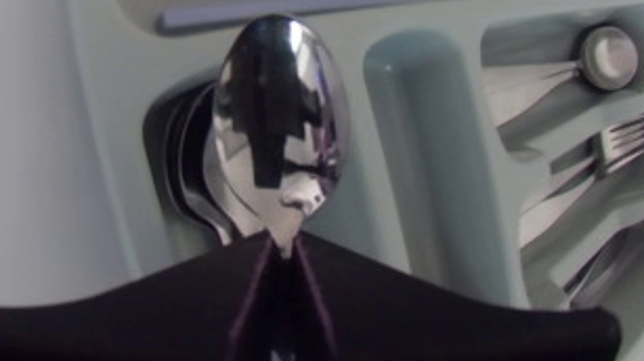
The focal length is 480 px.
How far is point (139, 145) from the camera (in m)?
0.12
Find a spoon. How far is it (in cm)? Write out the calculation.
Position in the image: (282, 131)
Edges: (215, 136), (347, 136)
Size in pixels = 347 - 215 = 132 px
Real size ≈ 2.7 cm
Depth = focal length · real size / size in pixels = 480 · 2.7 / 132 = 9.8 cm
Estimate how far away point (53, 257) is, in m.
0.13
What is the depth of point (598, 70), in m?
0.27
